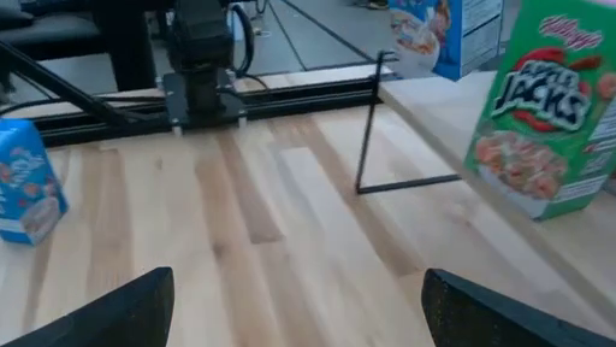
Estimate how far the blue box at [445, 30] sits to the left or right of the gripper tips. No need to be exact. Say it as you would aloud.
Right by twelve centimetres

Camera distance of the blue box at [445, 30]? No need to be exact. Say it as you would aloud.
Twenty-nine centimetres

